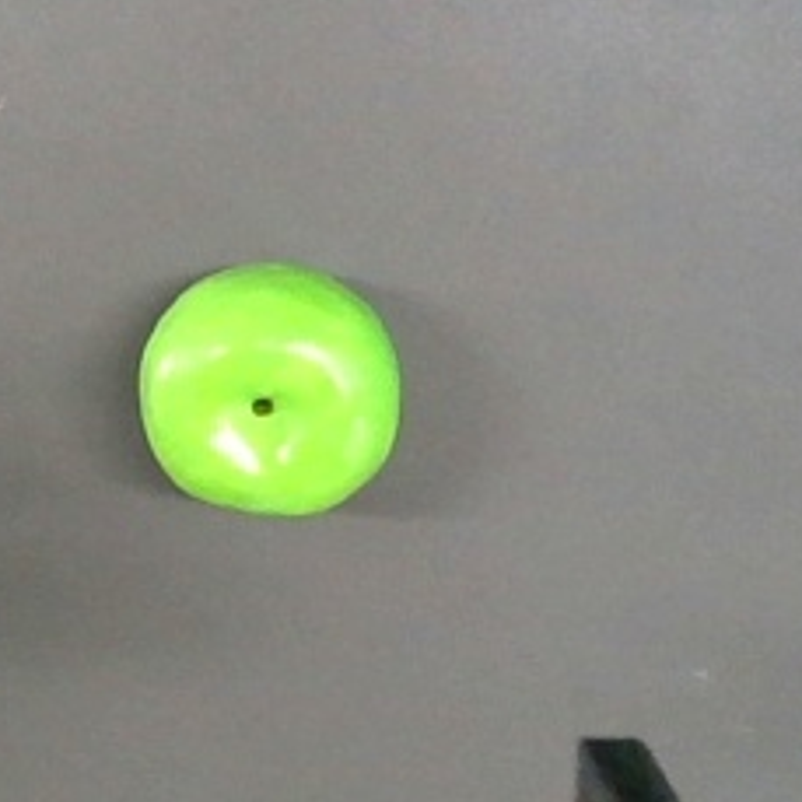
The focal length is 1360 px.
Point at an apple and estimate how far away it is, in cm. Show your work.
Pixel: (267, 372)
Edges: (141, 388), (397, 388)
Span in pixels = 397 − 141 = 256 px
Real span ≈ 7.4 cm
Distance = focal length × real span / span in pixels = 1360 × 7.4 / 256 = 39.3 cm
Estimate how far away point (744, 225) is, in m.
0.44
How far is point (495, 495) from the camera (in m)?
0.46
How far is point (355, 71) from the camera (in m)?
0.44
